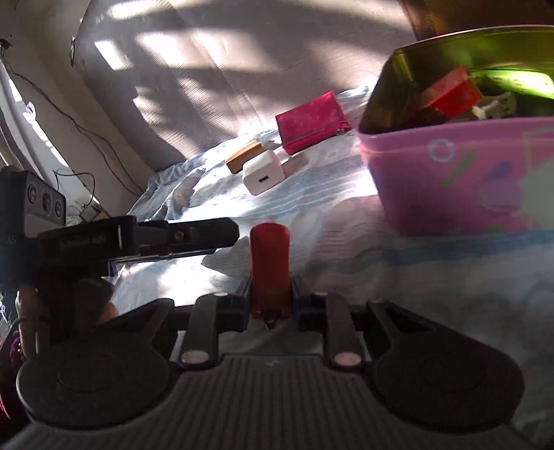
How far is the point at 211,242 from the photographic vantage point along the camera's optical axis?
144 mm

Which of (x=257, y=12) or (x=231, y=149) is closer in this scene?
(x=257, y=12)

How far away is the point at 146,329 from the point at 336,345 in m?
0.055

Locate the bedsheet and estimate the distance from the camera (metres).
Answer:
(432, 294), 0.114 metres

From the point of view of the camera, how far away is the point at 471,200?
0.360ft

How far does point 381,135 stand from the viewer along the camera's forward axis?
0.120 metres

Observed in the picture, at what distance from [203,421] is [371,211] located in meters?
0.178

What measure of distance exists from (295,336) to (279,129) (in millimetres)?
294

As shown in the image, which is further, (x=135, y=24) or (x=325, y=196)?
(x=135, y=24)

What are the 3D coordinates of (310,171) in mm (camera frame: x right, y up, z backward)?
(41, 57, -279)

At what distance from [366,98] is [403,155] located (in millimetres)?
309

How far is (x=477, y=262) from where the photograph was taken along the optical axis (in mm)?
107

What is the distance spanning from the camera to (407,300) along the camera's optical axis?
0.397 ft

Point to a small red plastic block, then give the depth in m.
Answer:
(270, 266), 0.126 m

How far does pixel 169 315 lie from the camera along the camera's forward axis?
0.262 ft

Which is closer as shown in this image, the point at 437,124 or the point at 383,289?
the point at 383,289

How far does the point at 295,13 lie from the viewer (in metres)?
0.315

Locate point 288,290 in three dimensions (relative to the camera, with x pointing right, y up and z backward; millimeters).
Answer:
(8, -33, -124)

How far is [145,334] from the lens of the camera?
6.3 cm
